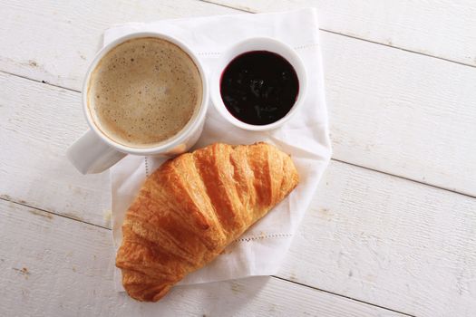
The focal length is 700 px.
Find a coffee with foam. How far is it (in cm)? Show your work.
Pixel: (144, 92)
Opposite edges: (93, 120), (194, 63)
Apparent span = sqrt((194 - 93)**2 + (120 - 63)**2) = 116 px
Actual span ~ 8.3 cm
Depth = focal length * actual span / apparent span = 700 * 8.3 / 116 = 50.1 cm
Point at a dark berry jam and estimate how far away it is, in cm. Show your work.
Pixel: (259, 87)
Opposite edges: (220, 90), (298, 84)
Apparent span = sqrt((298 - 220)**2 + (90 - 84)**2) = 78 px
Actual span ~ 6.0 cm
Depth = focal length * actual span / apparent span = 700 * 6.0 / 78 = 53.8 cm
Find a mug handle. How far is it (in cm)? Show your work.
Pixel: (92, 154)
Opposite edges: (67, 150), (122, 158)
Apparent span = sqrt((122 - 67)**2 + (158 - 150)**2) = 56 px
Actual span ~ 4.0 cm
Depth = focal length * actual span / apparent span = 700 * 4.0 / 56 = 50.0 cm
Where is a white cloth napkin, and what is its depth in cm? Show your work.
Pixel: (216, 129)
Opposite edges: (232, 278), (254, 14)
Apparent span = sqrt((254 - 232)**2 + (278 - 14)**2) = 265 px
Actual span ~ 21.7 cm
Depth = focal length * actual span / apparent span = 700 * 21.7 / 265 = 57.3 cm
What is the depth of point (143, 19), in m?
0.606
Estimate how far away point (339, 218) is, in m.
0.590
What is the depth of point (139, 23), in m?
0.596
